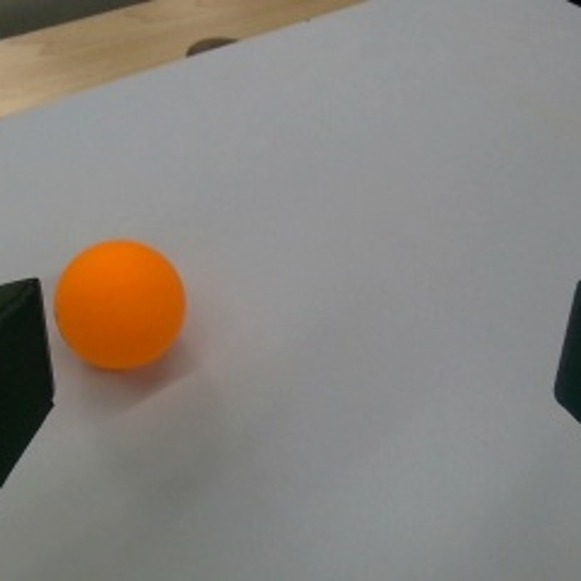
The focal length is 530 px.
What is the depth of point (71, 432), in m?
0.161
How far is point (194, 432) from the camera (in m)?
0.164
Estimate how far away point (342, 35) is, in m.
0.325
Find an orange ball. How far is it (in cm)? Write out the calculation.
Location: (119, 296)
Edge pixels: (74, 259), (165, 350)
Apparent size = sqrt((165 - 74)**2 + (350 - 259)**2) = 129 px
Real size ~ 3.9 cm
Distance = focal length * real size / apparent size = 530 * 3.9 / 129 = 16.0 cm
